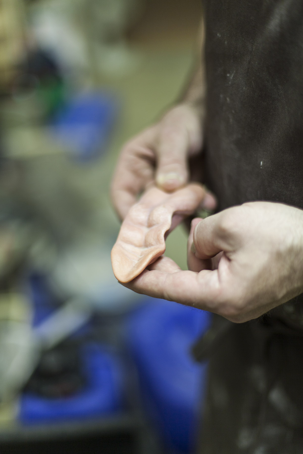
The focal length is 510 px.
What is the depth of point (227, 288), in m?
0.327
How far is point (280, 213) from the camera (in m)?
0.336
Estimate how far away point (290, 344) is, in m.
0.427
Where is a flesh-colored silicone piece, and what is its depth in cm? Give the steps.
Position in the image: (151, 228)
Opposite edges: (114, 273), (193, 183)
Apparent span = sqrt((193 - 114)**2 + (273 - 183)**2) = 120 px
Physical span ~ 9.5 cm
Depth = focal length * physical span / apparent span = 510 * 9.5 / 120 = 40.4 cm
